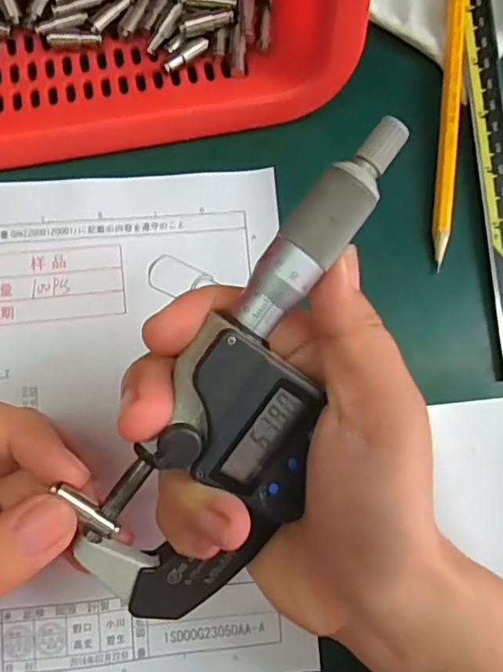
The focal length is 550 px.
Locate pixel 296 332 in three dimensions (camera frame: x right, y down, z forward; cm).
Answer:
(1.4, -0.1, 17.3)

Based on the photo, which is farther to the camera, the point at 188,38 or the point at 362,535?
the point at 188,38

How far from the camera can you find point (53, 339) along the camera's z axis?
235mm

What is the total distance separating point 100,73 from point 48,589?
215 millimetres

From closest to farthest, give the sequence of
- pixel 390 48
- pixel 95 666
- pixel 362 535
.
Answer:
pixel 362 535 → pixel 95 666 → pixel 390 48

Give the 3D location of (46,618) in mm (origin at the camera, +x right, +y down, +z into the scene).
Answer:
(-81, 111, 216)

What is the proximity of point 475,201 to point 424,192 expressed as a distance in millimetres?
23

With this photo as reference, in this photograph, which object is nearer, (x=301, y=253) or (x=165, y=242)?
(x=301, y=253)

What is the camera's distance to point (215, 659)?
219 mm

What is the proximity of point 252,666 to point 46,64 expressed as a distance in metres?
0.27

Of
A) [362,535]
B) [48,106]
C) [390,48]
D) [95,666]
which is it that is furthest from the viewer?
[390,48]

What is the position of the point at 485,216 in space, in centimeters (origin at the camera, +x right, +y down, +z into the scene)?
(10.4, -5.3, 24.8)

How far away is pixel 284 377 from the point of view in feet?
0.51

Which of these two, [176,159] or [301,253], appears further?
[176,159]

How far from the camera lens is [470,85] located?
0.25 meters

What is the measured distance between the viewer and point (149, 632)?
0.716 ft

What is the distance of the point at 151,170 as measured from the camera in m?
0.25

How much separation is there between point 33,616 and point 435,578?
158 millimetres

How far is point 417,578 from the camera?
14.7 cm

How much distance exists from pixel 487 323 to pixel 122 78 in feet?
0.62

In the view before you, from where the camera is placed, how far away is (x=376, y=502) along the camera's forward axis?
0.14 m

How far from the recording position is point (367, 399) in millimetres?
151

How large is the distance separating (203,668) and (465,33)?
29.5cm
